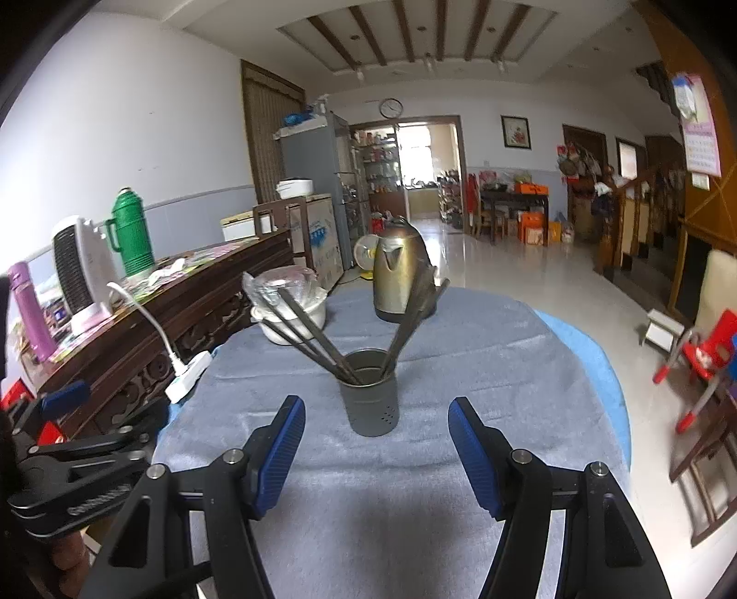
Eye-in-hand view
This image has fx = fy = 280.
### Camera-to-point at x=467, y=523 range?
About 0.247 metres.

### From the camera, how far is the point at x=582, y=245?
About 3.275 metres.

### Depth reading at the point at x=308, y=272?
About 0.639 metres.

